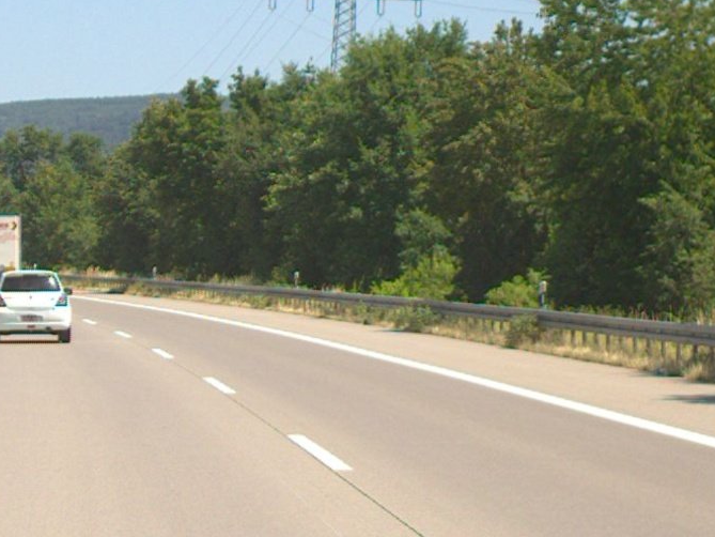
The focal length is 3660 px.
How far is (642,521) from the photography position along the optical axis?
76.8 ft

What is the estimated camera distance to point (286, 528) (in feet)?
73.7

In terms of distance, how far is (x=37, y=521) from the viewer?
75.0 ft

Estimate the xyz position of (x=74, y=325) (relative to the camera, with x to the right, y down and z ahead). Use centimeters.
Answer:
(-574, 115, 7413)

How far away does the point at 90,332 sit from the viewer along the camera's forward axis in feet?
245

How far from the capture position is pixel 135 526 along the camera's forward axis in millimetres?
22445

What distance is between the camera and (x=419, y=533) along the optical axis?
22.0 meters

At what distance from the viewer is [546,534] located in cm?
2210

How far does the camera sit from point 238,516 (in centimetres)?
2359

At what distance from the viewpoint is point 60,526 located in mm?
22485
